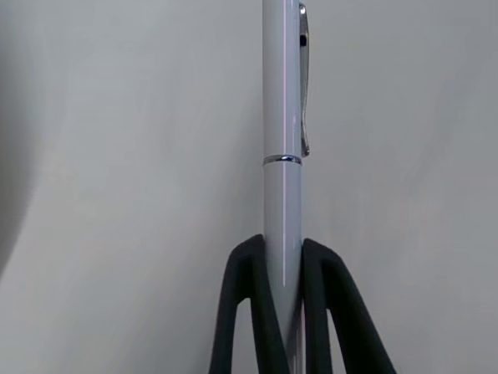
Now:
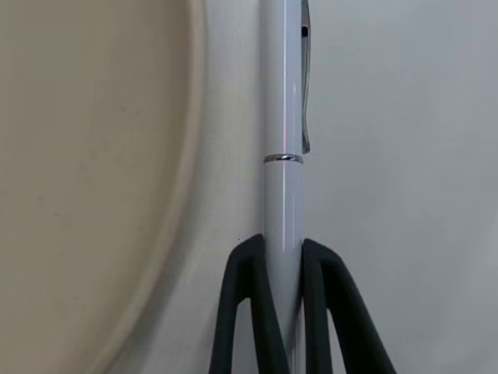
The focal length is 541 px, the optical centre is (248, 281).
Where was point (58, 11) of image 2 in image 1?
out of view
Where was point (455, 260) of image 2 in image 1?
[218, 244]
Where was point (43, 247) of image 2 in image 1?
out of view
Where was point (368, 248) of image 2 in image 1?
[149, 235]
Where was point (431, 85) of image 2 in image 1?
[192, 117]
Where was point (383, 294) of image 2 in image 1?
[163, 269]
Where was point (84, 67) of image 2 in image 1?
out of view
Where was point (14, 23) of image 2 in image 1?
out of view
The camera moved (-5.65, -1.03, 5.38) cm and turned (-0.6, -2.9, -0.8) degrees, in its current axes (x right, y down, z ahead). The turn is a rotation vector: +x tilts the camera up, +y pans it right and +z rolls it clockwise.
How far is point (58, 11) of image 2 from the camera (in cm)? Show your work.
Same point in image 1: out of view, so can't triangulate
Estimated depth ~ 11.7 cm
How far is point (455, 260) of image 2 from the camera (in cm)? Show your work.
Same point in image 1: (218, 244)
Lens distortion: small
Without the rotation = (218, 244) rotated by (0.6, 2.9, 0.8) degrees = (246, 238)
Parallax in x = 246 - 455 = -209 px
Pixels from centre = 246 - 248 = -2 px
Depth = (focal length * move right - pixels from centre * move ahead) / parallax = (541 * (-5.65) - (-2) * 5.38) / (-209) = (-3056.65 - (-10.76)) / (-209) = -3045.89 / (-209) = 14.6 cm
